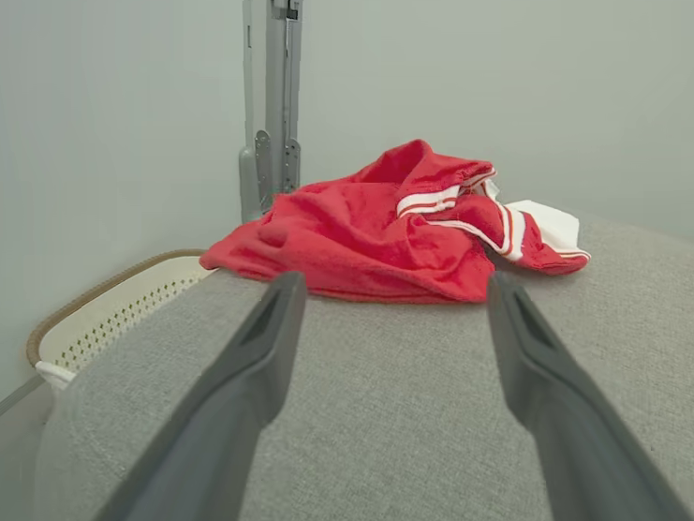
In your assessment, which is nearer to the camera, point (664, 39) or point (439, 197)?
point (439, 197)

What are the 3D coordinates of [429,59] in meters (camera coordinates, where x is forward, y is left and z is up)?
(0.711, -0.131, 0.316)

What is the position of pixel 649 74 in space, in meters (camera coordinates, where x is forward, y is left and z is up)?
(0.592, -0.415, 0.256)

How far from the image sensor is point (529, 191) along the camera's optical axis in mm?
736

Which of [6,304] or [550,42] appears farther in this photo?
[550,42]

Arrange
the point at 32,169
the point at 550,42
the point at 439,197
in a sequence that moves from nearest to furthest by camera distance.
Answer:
the point at 439,197, the point at 32,169, the point at 550,42

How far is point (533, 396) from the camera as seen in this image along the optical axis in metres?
0.081

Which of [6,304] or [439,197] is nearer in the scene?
[439,197]

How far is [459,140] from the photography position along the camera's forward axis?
0.747 metres

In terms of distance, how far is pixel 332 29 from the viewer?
75.7cm

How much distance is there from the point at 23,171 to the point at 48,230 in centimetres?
6.6

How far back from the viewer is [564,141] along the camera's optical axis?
2.224ft

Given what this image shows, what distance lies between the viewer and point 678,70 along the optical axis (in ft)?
1.890

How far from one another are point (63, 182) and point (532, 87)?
62.2cm

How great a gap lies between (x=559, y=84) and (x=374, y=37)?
29.8cm

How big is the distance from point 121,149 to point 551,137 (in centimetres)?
59.3

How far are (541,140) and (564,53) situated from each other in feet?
0.409

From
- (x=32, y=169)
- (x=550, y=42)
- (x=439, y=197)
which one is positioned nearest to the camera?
(x=439, y=197)

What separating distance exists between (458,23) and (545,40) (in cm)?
12.9

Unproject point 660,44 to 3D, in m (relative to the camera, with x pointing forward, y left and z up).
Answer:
(0.572, -0.419, 0.289)

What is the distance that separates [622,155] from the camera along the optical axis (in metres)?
0.651

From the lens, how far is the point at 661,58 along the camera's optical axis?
1.900 ft

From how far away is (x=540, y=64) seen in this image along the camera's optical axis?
2.124 ft
